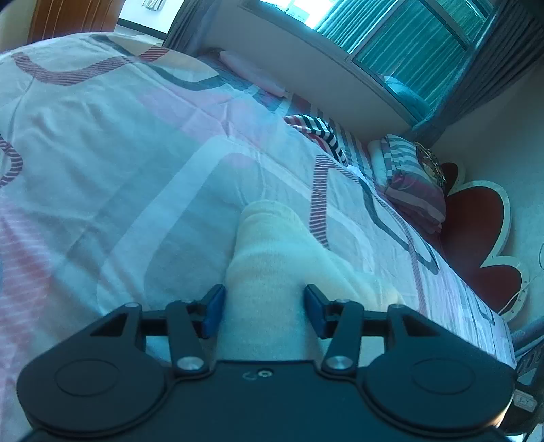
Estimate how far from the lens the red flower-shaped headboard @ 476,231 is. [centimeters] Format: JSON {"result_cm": 122.6}
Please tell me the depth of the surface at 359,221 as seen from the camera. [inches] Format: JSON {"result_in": 14.3}
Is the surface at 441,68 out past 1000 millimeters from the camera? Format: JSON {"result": true}
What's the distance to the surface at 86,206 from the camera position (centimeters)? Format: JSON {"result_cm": 14.0}
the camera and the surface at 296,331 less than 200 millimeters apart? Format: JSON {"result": true}
